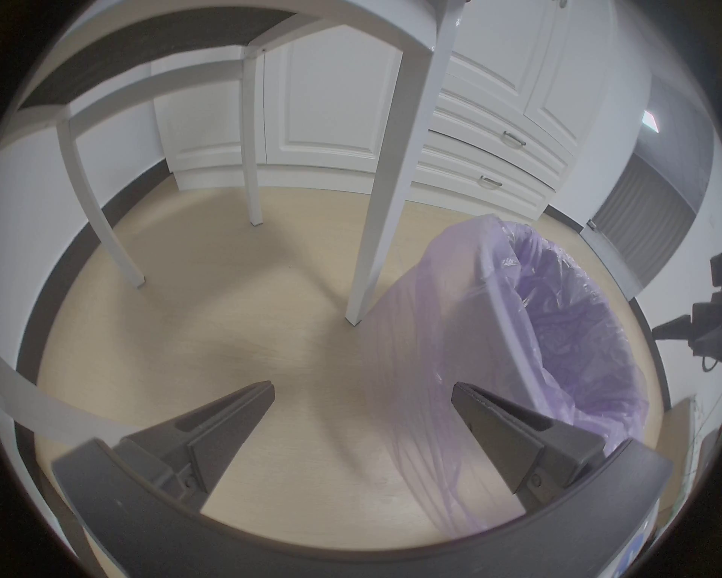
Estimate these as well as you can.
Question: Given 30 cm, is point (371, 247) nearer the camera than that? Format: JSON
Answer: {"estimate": true}

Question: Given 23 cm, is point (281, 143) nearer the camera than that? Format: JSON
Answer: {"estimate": false}

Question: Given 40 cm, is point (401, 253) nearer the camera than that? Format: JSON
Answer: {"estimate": false}

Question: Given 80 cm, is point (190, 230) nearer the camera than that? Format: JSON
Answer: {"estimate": true}

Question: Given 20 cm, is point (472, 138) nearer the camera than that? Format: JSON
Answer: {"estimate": false}

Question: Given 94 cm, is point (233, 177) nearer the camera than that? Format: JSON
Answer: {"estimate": true}

